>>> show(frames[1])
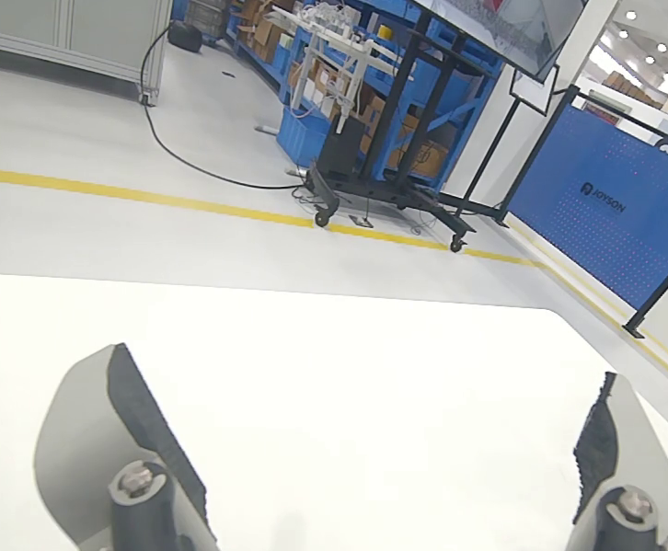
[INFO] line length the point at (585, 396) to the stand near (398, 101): 8.3 feet
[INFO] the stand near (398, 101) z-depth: 9.2 feet
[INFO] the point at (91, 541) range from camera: 0.3 feet
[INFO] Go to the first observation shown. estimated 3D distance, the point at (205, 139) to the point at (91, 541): 9.7 feet
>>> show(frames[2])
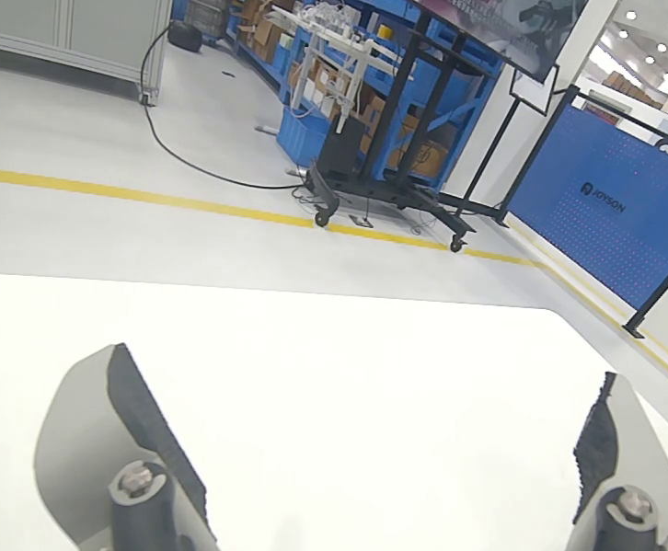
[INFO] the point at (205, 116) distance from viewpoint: 10.5 feet
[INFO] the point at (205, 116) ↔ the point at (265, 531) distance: 10.7 feet
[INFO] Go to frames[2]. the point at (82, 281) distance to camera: 1.3 feet
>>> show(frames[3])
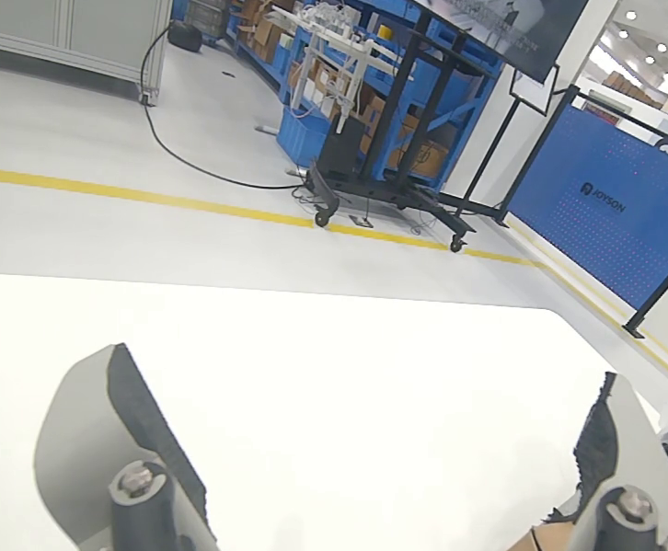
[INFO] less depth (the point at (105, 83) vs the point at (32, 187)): the point at (32, 187)
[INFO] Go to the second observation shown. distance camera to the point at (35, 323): 1.1 feet
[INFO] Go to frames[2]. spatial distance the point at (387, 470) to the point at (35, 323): 1.0 feet
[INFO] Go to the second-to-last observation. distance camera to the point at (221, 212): 6.9 feet
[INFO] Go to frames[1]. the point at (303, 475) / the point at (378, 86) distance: 9.8 feet
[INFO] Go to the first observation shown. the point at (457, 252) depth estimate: 9.4 feet
